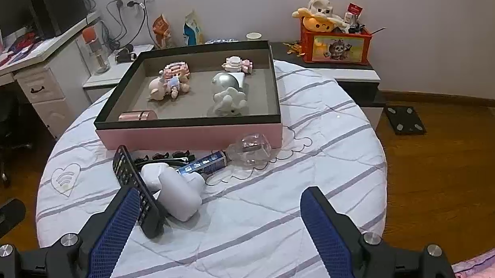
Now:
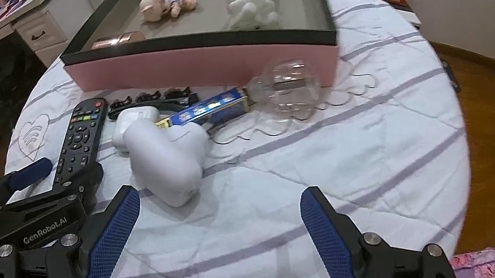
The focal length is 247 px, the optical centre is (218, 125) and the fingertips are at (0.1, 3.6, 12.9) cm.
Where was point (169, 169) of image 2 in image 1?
[183, 197]
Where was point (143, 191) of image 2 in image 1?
[164, 214]
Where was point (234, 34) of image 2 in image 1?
[218, 118]
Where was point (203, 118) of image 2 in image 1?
[199, 170]
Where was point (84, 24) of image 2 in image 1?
[108, 99]
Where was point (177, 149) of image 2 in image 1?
[188, 186]
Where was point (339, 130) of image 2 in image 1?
[283, 174]
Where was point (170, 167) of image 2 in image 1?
[184, 196]
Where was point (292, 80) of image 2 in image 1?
[254, 145]
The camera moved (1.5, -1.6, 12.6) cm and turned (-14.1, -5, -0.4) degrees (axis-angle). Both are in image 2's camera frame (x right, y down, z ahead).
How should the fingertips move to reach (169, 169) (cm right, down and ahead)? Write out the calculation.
Same point in image 1: (183, 197)
Lens distortion: small
Corrected for the turn = (183, 197) rotated by (14.1, 5, 0.4) degrees = (206, 134)
Shift in x = 206 - 169 = 37 px
Pixels from centre = 206 - 218 = -12 px
Depth = (focal length * move right - pixels from centre * move ahead) / shift = (247 * 1.5 - (-12) * 12.6) / 37 = (370.5 - (-151.2)) / 37 = 521.7 / 37 = 14.1 cm
Right of the camera = (x - centre x) * depth / focal length = (169 - 218) * 14.1 / 247 = -2.8 cm
Down from the camera = (y - centre y) * depth / focal length = (169 - 125) * 14.1 / 247 = 2.5 cm
Offset = (right, down, depth) - fingertips = (-2.8, 2.5, 14.1) - (0.1, 3.6, 12.9) = (-2.9, -1.1, 1.2) cm
Between the fingers? maybe
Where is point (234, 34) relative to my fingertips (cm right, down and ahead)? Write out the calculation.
Same point in image 1: (218, 118)
Lens distortion: too large to triangulate
Depth by eye: about 17.9 cm
Right of the camera: about 1.2 cm
Down from the camera: about -7.0 cm
Offset = (right, down, depth) - fingertips = (1.2, -7.0, 17.9) - (0.1, 3.6, 12.9) = (1.1, -10.6, 5.0) cm
Between the fingers? no
